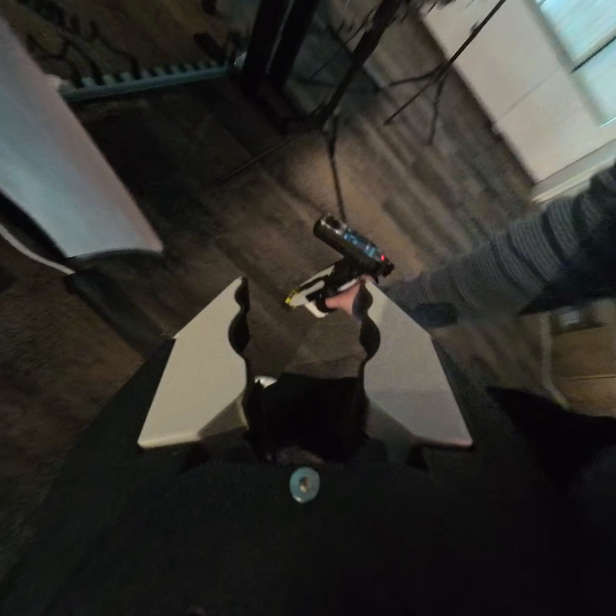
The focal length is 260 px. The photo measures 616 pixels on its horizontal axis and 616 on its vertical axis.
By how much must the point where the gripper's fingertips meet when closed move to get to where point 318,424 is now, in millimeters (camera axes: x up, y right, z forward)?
(-200, 17, 257)

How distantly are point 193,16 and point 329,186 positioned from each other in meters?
0.979

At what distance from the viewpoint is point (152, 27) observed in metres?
1.052

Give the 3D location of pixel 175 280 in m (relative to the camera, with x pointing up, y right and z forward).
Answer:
(0.084, -0.405, 0.787)

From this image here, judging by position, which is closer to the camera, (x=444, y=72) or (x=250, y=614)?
(x=250, y=614)

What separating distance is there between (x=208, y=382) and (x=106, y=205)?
1.501 ft

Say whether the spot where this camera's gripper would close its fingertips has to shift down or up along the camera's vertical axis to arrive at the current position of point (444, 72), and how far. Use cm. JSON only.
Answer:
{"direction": "up", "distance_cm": 158.5}

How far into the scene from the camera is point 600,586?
0.134 m

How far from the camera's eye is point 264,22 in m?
0.982

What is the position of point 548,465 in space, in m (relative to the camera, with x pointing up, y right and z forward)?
(-0.119, 0.182, 0.196)

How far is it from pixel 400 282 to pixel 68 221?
2.025 feet

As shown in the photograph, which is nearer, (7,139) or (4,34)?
(4,34)

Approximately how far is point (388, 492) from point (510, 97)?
15.716 feet

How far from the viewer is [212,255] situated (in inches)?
34.44

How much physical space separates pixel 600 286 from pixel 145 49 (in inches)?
60.11

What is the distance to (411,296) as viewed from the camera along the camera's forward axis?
32.9 cm

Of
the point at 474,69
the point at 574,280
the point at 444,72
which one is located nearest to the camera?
the point at 574,280

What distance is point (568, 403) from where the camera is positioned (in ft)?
6.310

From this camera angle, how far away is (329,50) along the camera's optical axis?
5.771 feet

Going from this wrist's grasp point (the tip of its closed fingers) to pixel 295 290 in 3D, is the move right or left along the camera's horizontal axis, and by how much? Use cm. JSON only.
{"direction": "left", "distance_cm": 2.6}

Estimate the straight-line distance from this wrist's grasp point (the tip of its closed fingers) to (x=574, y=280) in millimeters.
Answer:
245

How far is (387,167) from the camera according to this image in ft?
5.478

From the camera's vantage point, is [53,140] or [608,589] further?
[53,140]

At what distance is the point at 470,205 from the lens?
219.6 cm

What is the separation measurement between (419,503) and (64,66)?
122.8 cm

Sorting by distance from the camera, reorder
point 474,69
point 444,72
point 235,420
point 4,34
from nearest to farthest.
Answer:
point 235,420 < point 4,34 < point 444,72 < point 474,69

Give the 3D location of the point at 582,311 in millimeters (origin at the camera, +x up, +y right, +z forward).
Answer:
(-31, 2495, 2346)
